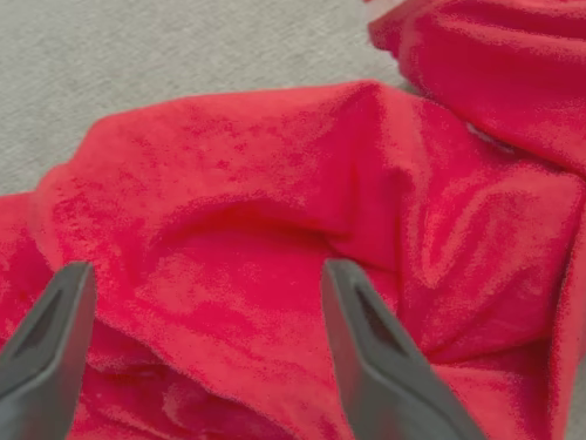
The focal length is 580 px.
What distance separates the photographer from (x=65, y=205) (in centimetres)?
14.7

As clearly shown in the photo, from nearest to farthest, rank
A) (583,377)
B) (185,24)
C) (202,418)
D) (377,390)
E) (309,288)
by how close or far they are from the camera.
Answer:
1. (377,390)
2. (202,418)
3. (309,288)
4. (583,377)
5. (185,24)

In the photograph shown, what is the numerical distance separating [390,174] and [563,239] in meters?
0.045

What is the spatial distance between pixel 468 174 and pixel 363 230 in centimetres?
3.3

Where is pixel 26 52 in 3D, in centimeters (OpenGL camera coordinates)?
(-12.4, 8.0, -25.3)

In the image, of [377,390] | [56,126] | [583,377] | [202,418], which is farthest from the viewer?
[56,126]

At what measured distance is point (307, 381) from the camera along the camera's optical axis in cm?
13.1

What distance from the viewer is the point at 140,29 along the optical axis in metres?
0.269

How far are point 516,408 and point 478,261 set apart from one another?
41 mm

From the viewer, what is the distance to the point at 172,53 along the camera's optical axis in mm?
259

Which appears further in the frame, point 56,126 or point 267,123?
point 56,126

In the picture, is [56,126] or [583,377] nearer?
[583,377]

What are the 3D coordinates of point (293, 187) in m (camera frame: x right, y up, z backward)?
(0.000, 0.009, -0.157)

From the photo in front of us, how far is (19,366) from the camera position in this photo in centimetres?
7.3

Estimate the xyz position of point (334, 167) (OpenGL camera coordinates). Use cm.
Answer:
(1.1, 1.4, -16.1)

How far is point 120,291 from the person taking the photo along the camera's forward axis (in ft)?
0.465

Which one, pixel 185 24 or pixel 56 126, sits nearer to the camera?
pixel 56 126

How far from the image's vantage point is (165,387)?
0.144 meters

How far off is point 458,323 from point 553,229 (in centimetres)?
3.2

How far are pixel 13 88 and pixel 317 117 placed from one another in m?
0.151

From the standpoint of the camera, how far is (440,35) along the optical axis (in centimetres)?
18.1

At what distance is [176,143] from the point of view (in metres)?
0.157

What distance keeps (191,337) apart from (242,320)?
0.053 feet
